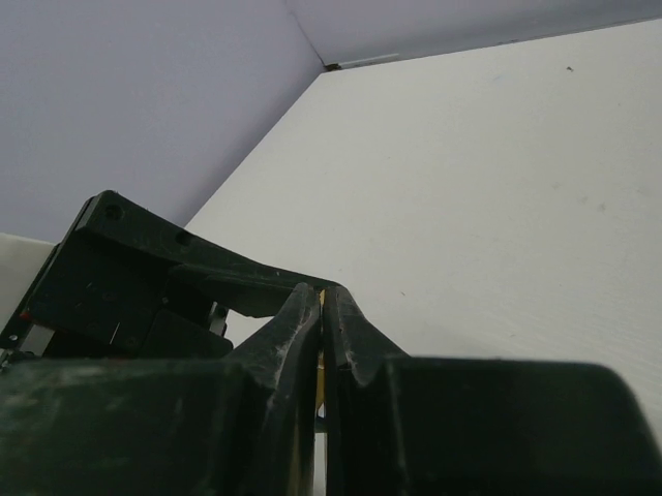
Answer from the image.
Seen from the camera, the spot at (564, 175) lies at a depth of 14 in.
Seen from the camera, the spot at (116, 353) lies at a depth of 7 in.
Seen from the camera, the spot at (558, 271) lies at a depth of 12 in.
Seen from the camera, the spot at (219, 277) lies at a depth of 7 in.
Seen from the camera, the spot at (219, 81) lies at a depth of 30 in.
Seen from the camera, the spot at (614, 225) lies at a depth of 12 in.
